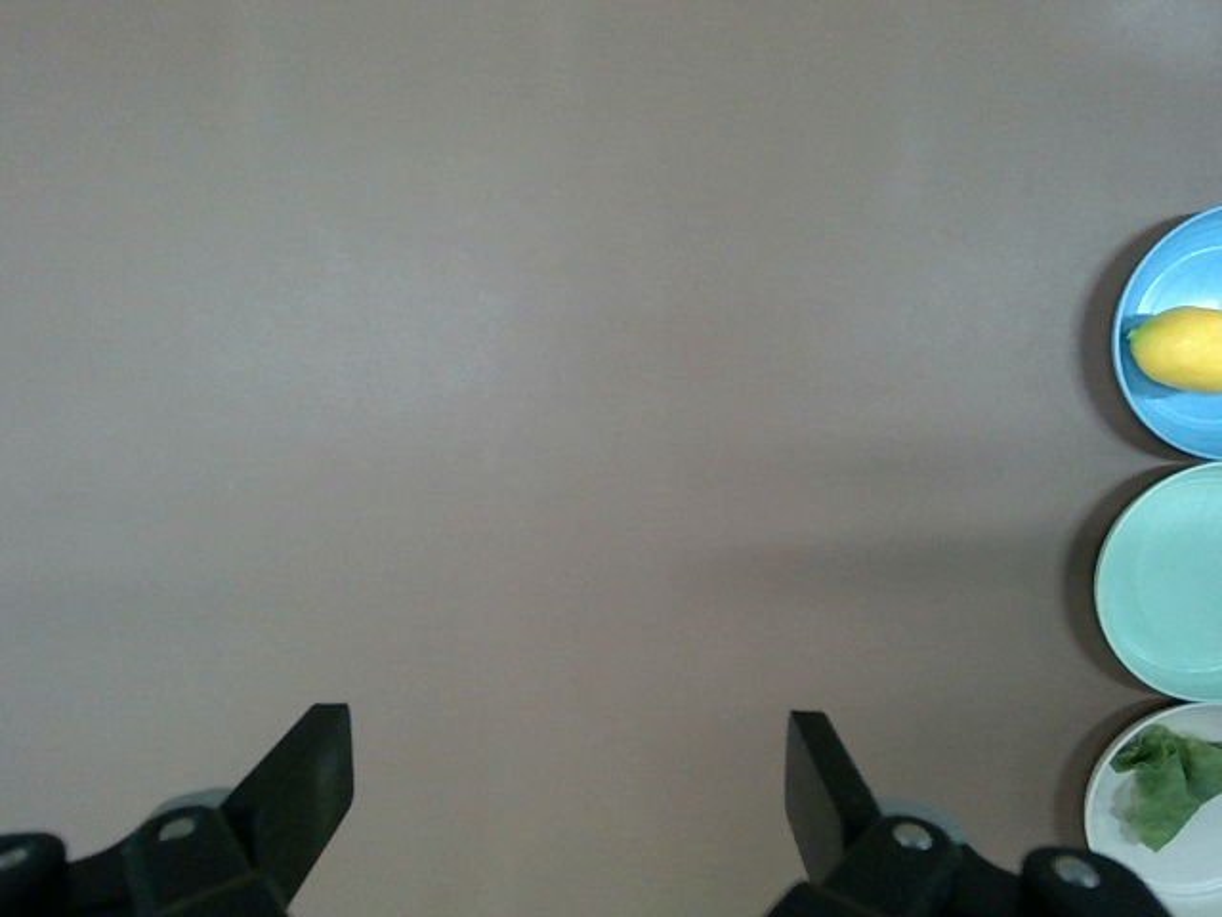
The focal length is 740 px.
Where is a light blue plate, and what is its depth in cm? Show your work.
Pixel: (1159, 558)
Edges: (1158, 484), (1158, 688)
Size in pixels = 688 - 484 = 204 px
True size ≈ 17.0 cm
Distance = focal length · true size / size in pixels = 740 · 17.0 / 204 = 61.7 cm
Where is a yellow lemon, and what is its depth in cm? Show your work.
Pixel: (1177, 342)
Edges: (1174, 308), (1174, 386)
Size in pixels = 386 - 308 = 78 px
True size ≈ 5.8 cm
Distance = focal length · true size / size in pixels = 740 · 5.8 / 78 = 55.0 cm
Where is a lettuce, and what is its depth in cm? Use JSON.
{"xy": [1177, 768], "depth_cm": 60.5}
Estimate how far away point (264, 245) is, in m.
0.59
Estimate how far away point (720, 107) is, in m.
0.57
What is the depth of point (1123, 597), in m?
0.60
